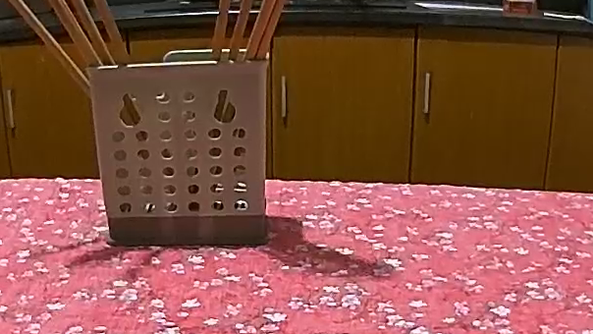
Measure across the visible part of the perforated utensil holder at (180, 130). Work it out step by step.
Actual size ~ 12.6 cm
Edges: (97, 152), (264, 152)
Size in pixels = 264 - 97 = 167 px
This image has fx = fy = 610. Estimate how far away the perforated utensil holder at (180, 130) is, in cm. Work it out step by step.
Distance from the camera = focal length * actual size / size in pixels = 610 * 12.6 / 167 = 46.0 cm
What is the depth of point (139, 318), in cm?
36.5
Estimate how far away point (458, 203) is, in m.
0.56
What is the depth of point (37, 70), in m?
1.50
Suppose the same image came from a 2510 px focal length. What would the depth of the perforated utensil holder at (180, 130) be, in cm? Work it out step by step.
Distance from the camera = focal length * actual size / size in pixels = 2510 * 12.6 / 167 = 189.4 cm
